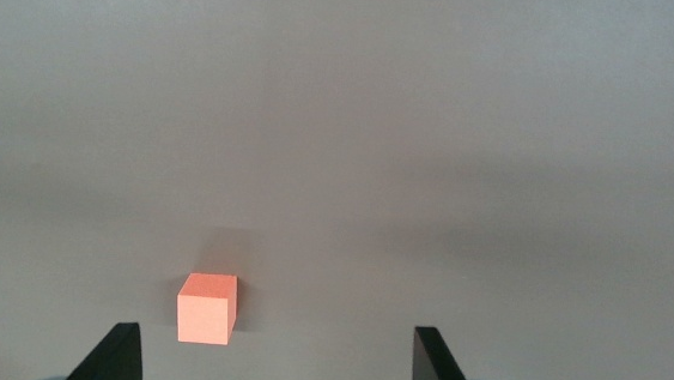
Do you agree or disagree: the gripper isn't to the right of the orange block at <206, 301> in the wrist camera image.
disagree
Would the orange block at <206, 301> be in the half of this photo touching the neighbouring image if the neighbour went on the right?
no
